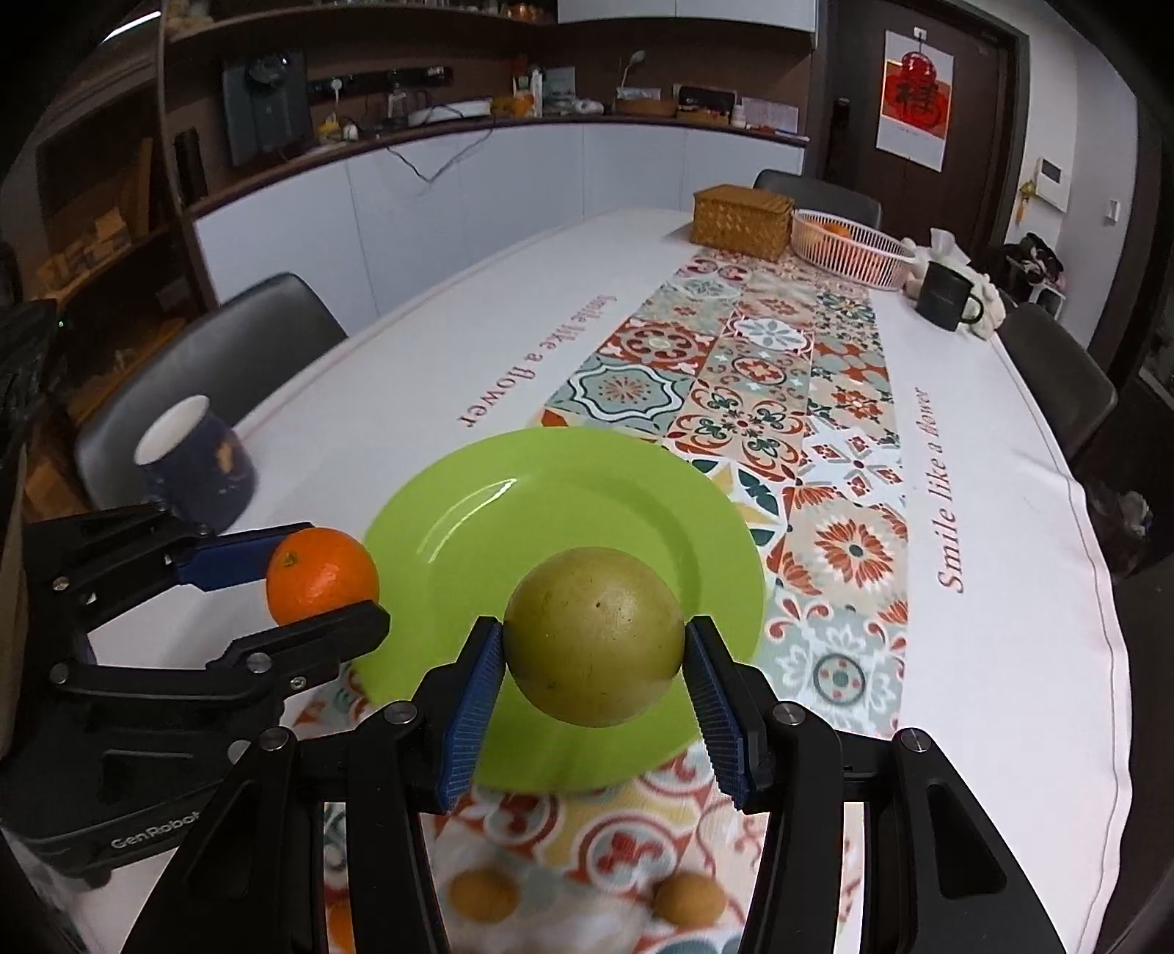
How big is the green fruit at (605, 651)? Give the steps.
Real size ≈ 4.4 cm
Edge pixels: (536, 567), (649, 705)
Apparent size = √((649 − 536)² + (705 − 567)²) = 178 px
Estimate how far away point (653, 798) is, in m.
0.17
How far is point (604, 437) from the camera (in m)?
0.29
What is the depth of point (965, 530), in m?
0.26
